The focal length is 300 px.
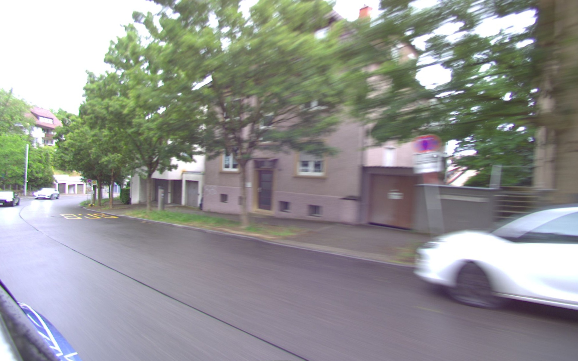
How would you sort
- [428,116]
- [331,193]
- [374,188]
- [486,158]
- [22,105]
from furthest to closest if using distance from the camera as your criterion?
1. [22,105]
2. [486,158]
3. [331,193]
4. [374,188]
5. [428,116]

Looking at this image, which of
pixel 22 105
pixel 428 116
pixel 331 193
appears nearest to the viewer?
pixel 428 116

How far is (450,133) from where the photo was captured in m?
9.05

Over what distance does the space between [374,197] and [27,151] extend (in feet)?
197

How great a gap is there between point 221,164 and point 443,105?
1361 cm

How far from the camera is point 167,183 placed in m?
29.0

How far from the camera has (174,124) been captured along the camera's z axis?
42.6ft

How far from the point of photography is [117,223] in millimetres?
14788

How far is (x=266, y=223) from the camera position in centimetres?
1280

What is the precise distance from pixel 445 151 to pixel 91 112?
22731mm

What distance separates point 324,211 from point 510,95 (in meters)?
9.57

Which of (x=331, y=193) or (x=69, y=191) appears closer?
(x=331, y=193)

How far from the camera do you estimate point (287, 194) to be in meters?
15.2

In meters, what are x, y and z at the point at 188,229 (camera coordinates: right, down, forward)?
(-4.11, 2.05, 12.80)

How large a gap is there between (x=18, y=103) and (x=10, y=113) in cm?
465

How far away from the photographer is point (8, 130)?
186ft

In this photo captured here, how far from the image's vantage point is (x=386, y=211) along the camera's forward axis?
40.0 feet

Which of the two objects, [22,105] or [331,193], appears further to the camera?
[22,105]

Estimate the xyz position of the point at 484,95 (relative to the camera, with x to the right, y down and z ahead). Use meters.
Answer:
(4.88, -1.98, 7.32)

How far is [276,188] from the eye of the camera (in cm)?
1570

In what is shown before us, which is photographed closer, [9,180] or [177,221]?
[177,221]

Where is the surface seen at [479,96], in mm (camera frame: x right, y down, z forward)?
(4611, -1915, 7099)

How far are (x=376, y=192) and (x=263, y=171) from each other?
6.53 metres
